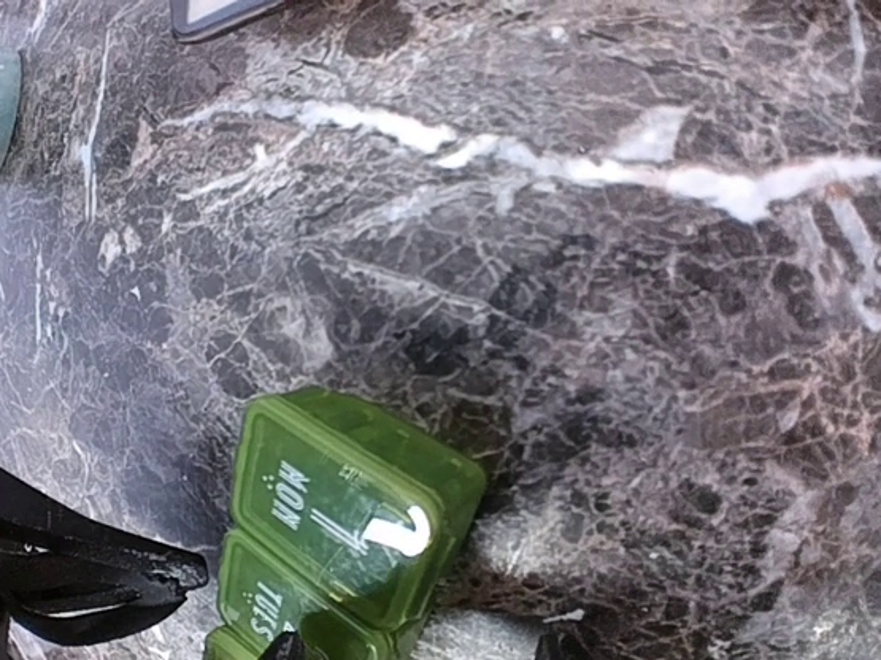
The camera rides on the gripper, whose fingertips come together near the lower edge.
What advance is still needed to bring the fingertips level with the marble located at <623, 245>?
0.7in along the approach axis.
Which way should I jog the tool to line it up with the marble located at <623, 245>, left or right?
Should be right.
